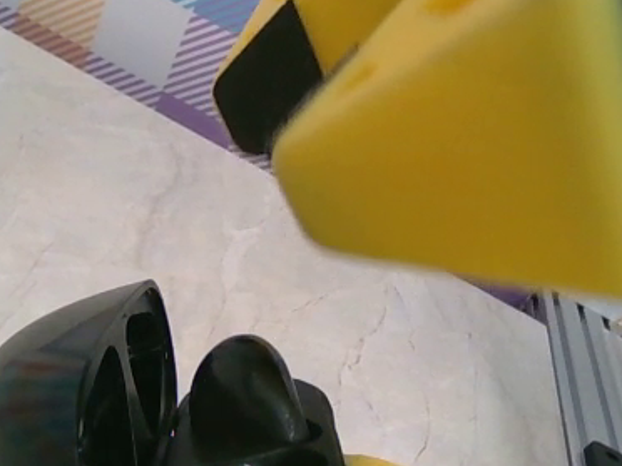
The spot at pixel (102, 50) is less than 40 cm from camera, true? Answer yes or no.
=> No.
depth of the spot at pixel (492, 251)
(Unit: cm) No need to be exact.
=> Around 7 cm.
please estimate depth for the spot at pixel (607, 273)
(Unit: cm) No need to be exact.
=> Roughly 6 cm from the viewpoint.
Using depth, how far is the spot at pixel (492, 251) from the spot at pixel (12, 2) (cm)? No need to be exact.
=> Around 73 cm, point to point.
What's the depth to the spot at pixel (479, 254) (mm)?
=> Around 69 mm.
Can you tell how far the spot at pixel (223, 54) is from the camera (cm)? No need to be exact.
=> About 65 cm from the camera.
